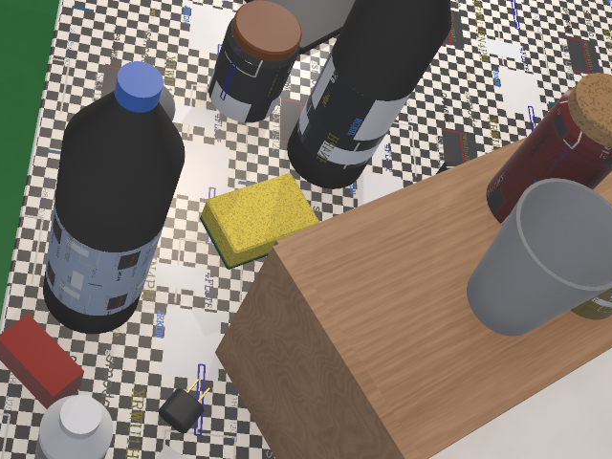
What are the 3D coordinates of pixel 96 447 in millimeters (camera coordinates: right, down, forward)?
(-158, 164, 695)

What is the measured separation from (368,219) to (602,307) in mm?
193

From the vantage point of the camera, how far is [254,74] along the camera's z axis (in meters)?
0.933

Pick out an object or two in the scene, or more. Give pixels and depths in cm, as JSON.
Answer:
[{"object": "plug", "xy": [182, 409], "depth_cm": 80.6}, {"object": "sponge", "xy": [255, 219], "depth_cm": 90.6}, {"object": "bottle", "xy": [111, 203], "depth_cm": 64.8}, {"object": "cup", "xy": [562, 245], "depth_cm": 70.8}]

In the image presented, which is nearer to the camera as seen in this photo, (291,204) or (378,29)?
(378,29)

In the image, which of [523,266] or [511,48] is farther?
[511,48]

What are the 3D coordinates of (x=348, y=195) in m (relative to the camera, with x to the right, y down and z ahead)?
(0.046, -0.037, 1.000)

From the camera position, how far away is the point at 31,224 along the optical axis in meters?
0.872

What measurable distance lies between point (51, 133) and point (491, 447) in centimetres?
51.9

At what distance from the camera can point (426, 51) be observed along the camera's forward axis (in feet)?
2.684

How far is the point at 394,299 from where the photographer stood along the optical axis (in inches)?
27.68

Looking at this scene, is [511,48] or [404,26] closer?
[404,26]

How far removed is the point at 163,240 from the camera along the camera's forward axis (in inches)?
35.63

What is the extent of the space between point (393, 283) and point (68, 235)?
25.2 cm

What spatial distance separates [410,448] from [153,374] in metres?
0.283

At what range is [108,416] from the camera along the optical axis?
28.17 inches

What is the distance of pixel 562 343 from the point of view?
2.391ft

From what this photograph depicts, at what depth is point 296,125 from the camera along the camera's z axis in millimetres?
979
